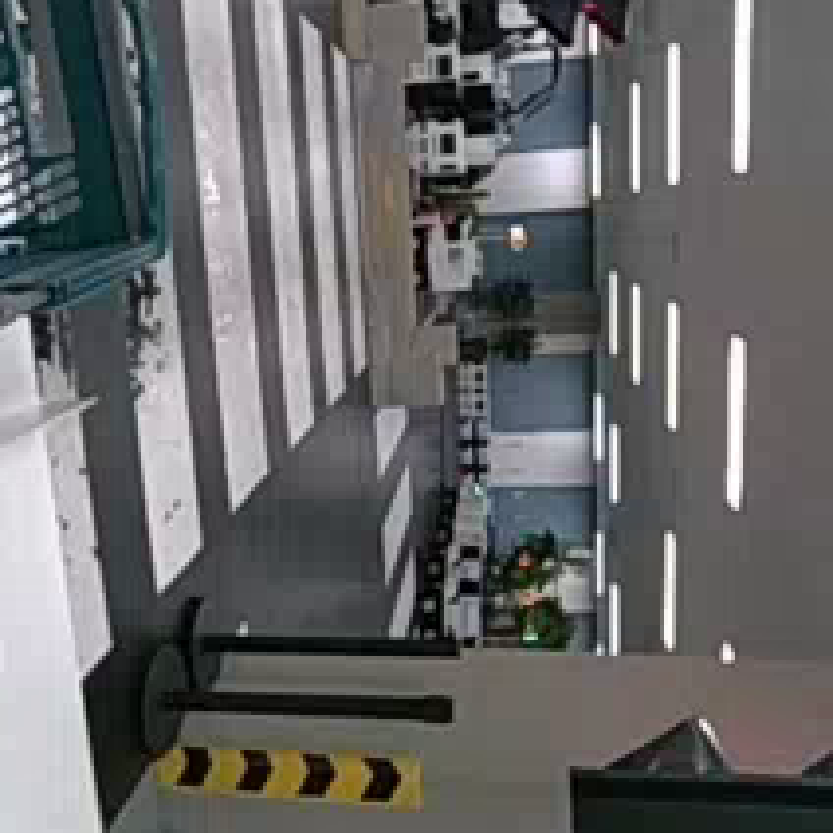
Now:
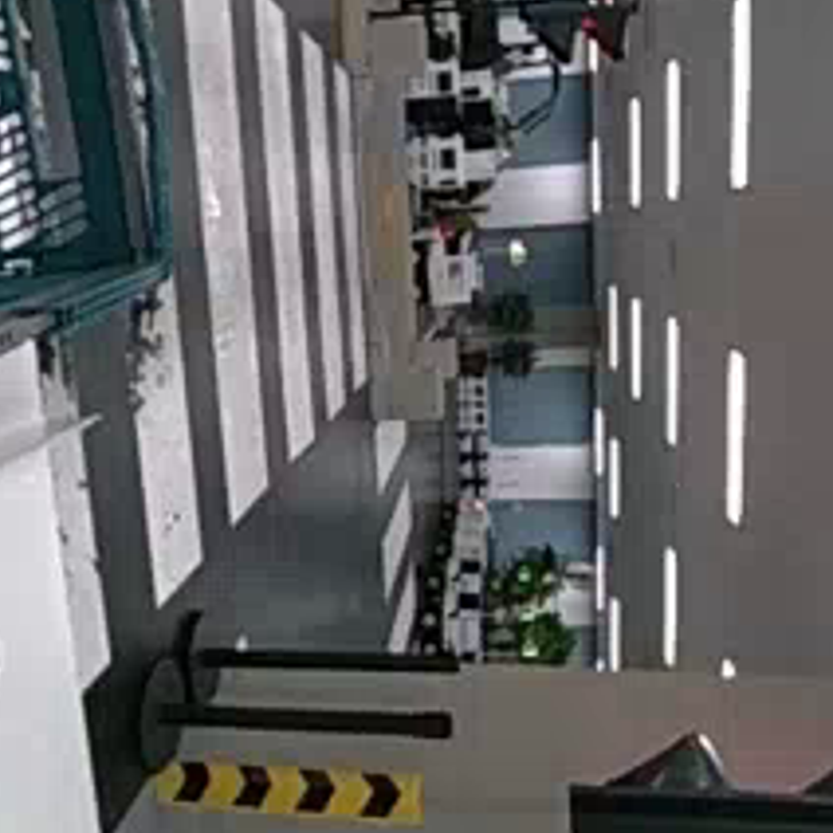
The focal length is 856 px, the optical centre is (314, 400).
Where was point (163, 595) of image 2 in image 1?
[163, 580]
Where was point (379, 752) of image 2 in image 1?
[378, 736]
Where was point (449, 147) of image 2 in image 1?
[449, 132]
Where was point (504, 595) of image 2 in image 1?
[505, 580]
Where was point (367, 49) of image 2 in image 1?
[366, 33]
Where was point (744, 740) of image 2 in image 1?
[743, 724]
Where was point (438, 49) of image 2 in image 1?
[437, 33]
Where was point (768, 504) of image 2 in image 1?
[767, 488]
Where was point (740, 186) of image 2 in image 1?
[741, 171]
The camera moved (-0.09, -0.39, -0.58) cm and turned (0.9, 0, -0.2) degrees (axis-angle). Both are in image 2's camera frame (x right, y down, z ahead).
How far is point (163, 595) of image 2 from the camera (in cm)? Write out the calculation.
Same point in image 1: (163, 580)
Lens distortion: small
With the camera's turn undone = (163, 580) rotated by (-0.9, 0, 0.2) degrees = (162, 594)
Shift in x = 162 − 163 = -1 px, too small to triangulate
Estimated depth ≈ 265.1 cm
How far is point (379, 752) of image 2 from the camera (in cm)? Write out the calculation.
Same point in image 1: (378, 736)
Lens distortion: small
With the camera's turn undone = (378, 736) rotated by (-0.9, 0, 0.2) degrees = (377, 752)
Shift in x = 377 − 379 = -2 px, too small to triangulate
Estimated depth ≈ 258.8 cm
